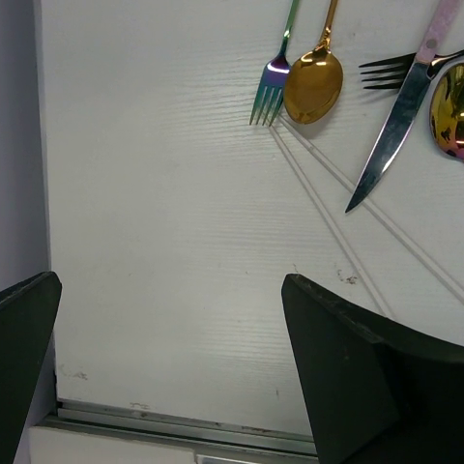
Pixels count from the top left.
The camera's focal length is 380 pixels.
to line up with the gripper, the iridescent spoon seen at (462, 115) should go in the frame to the left.
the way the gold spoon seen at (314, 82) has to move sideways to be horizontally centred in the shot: left.
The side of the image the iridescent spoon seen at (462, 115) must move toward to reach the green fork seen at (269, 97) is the left.
